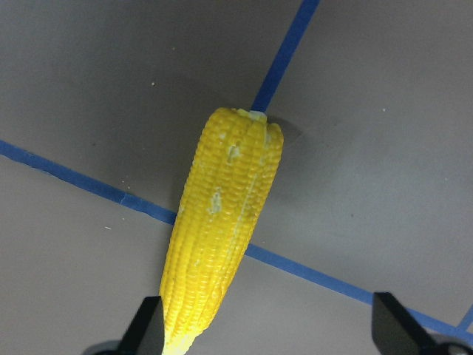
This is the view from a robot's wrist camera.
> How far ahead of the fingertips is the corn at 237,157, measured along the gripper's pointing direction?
38 millimeters.
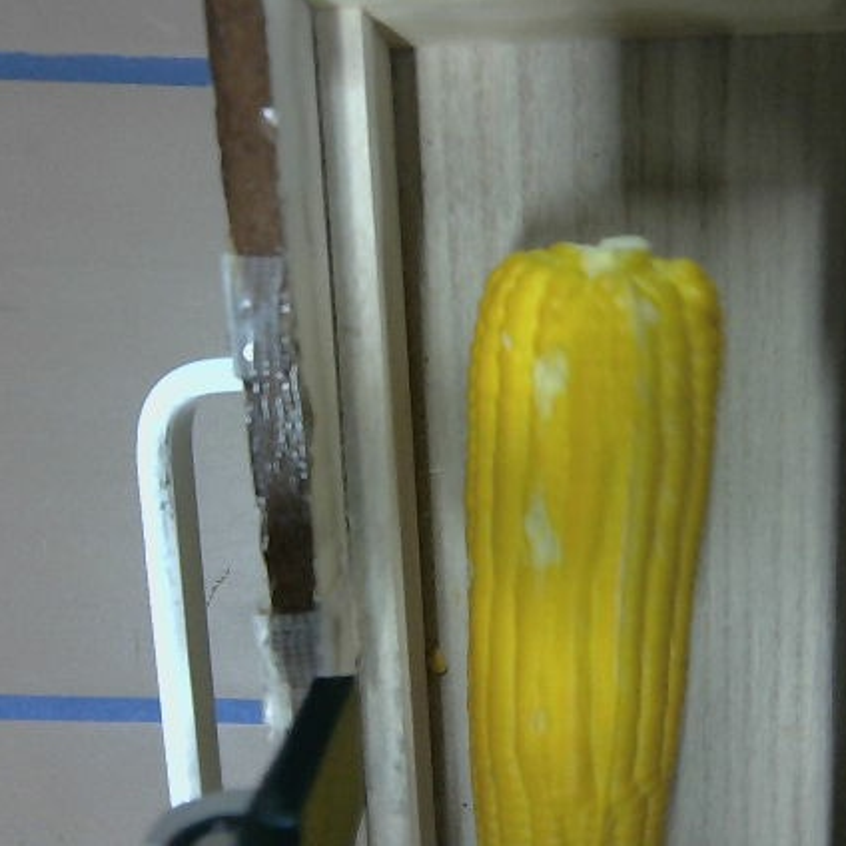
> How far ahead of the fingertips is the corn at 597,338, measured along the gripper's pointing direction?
24 millimeters.
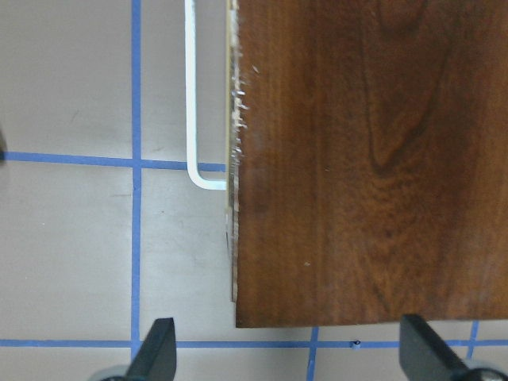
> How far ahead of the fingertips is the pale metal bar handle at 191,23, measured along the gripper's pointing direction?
279 millimeters.
